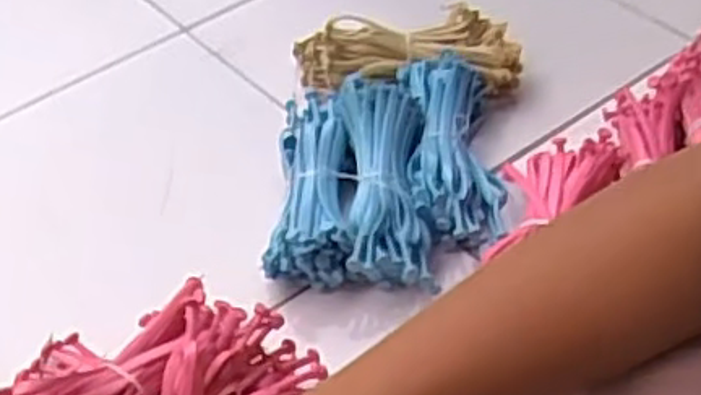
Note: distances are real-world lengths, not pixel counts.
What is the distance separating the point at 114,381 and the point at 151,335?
4.5 centimetres

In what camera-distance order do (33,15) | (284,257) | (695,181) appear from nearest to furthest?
(695,181) < (284,257) < (33,15)

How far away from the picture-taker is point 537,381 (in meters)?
0.346

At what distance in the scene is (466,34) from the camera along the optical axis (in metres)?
0.990

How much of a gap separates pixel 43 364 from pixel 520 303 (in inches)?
19.15

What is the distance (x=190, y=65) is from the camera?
1.032m

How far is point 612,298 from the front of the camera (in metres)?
0.342

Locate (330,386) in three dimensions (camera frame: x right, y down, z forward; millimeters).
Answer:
(-7, 68, 356)

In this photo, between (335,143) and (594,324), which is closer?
(594,324)

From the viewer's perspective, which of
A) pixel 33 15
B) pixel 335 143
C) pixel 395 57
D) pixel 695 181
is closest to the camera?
pixel 695 181

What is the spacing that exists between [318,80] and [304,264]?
26.1 centimetres

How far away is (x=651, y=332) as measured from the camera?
13.54 inches

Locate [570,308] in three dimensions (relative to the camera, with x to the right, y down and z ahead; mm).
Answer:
(75, 38, 344)

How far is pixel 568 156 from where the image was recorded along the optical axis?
878 millimetres

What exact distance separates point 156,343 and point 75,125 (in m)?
0.371

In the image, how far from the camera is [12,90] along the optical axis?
1315 millimetres

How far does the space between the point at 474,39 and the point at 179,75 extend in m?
0.301

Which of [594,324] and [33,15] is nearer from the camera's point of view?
[594,324]

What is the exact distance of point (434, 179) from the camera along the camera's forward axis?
2.822ft

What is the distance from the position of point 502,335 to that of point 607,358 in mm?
37

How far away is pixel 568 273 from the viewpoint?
344 millimetres

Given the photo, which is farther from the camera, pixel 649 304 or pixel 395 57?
pixel 395 57

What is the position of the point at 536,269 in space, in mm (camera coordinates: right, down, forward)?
(64, 25, 347)
